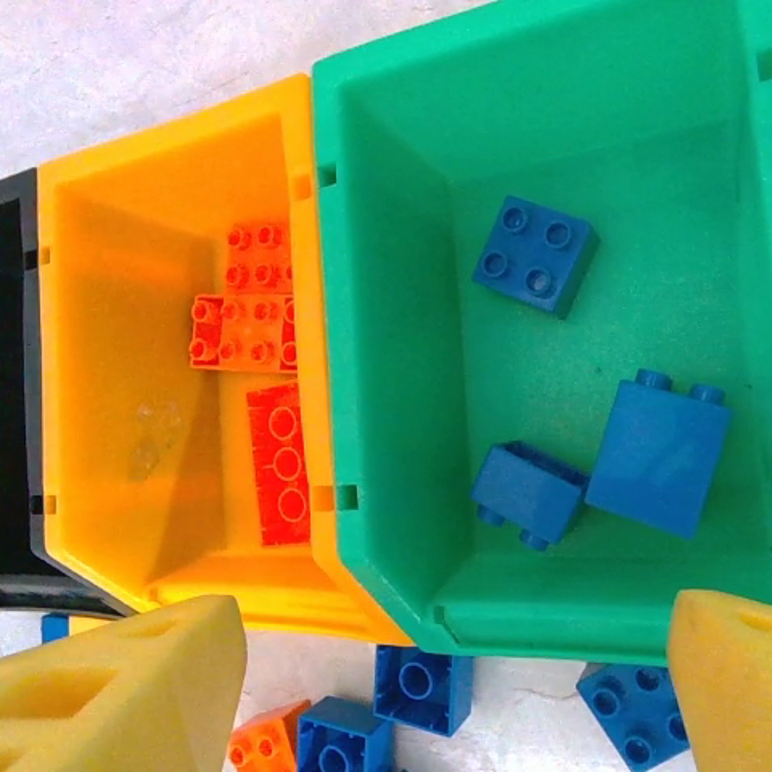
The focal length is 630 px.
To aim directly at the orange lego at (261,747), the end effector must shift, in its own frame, down.
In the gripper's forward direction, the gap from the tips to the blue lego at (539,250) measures 0.140 m.
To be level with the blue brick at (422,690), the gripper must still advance 0.086 m.
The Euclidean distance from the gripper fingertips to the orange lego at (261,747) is 0.206 m.
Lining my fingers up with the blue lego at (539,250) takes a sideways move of 0.029 m to the right.
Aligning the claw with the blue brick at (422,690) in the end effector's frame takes 0.010 m to the left and 0.124 m down.
